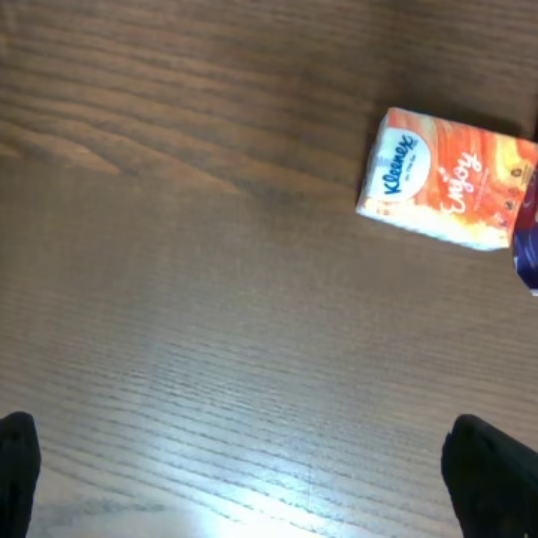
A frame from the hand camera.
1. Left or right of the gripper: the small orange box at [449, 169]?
right
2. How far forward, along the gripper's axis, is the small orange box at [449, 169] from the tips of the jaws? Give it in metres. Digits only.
0.157
